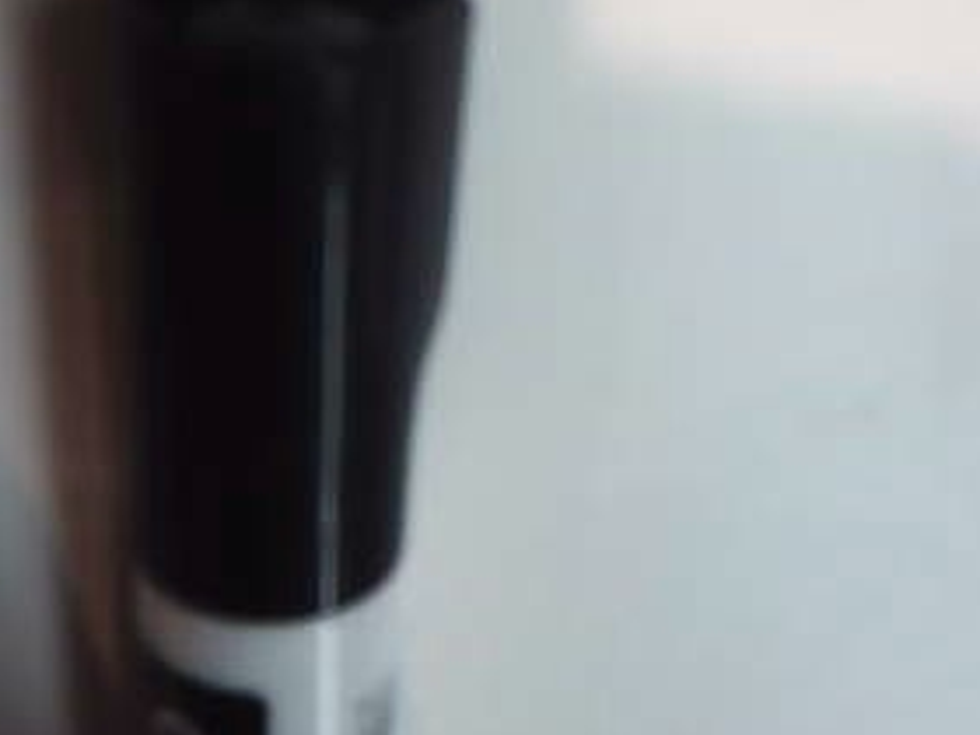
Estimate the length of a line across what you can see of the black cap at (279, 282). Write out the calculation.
True size ≈ 1.5 cm
Opposite edges: (142, 276), (439, 290)
Apparent size = √((439 - 142)² + (290 - 276)²) = 297 px
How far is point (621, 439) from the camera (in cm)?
9.8
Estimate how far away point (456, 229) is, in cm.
8.9
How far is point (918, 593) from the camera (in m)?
0.110
